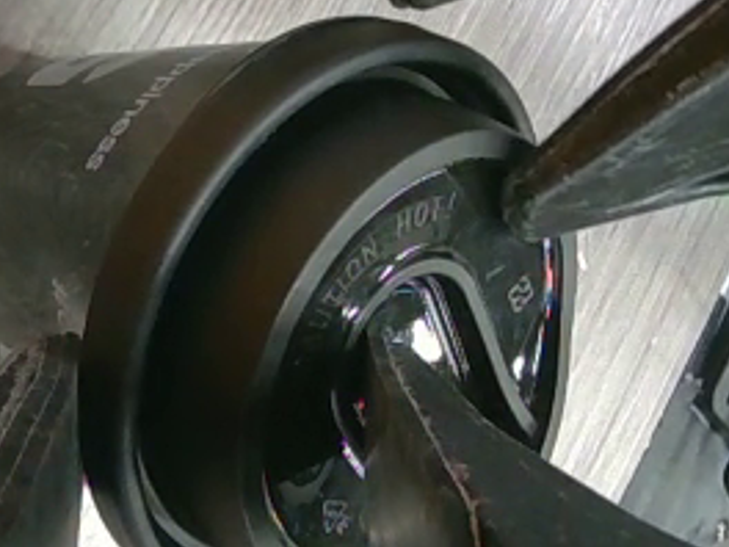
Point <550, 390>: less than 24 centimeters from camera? yes
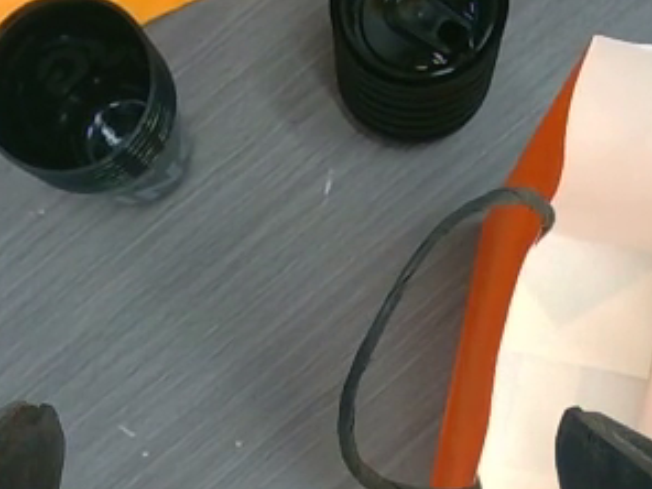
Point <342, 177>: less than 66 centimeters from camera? yes
